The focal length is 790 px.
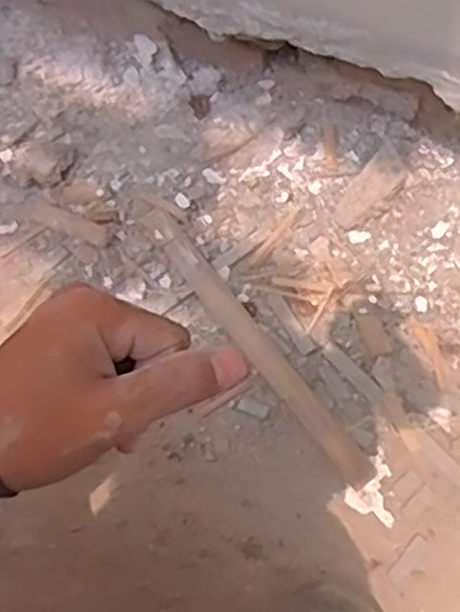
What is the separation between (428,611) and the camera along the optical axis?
597mm

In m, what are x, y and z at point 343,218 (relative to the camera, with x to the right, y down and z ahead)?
(0.098, -0.075, 0.665)

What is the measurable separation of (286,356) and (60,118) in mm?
327

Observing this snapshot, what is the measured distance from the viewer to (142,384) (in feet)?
1.068

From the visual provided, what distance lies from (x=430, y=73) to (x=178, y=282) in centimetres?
28.1

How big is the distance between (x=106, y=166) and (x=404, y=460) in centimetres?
38.6

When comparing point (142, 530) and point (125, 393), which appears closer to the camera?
point (125, 393)

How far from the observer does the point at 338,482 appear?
0.630m

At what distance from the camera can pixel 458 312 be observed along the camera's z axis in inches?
25.33

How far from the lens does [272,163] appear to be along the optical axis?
71.5cm

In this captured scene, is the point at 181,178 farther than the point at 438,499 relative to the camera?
Yes

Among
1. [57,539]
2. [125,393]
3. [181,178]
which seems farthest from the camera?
[181,178]

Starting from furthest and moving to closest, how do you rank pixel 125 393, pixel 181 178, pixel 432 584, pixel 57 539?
pixel 181 178
pixel 57 539
pixel 432 584
pixel 125 393

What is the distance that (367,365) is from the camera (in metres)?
0.651

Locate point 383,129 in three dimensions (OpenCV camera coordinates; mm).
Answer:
(139, -160, 693)

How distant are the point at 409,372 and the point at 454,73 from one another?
241 mm

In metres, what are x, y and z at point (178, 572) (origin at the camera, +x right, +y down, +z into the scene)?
(-0.038, 0.205, 0.632)

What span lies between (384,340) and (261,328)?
0.342 ft

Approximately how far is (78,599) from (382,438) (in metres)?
0.269

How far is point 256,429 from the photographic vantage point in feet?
2.142

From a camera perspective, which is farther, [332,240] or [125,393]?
[332,240]

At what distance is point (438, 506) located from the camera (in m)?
0.609

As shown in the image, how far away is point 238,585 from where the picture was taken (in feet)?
2.061
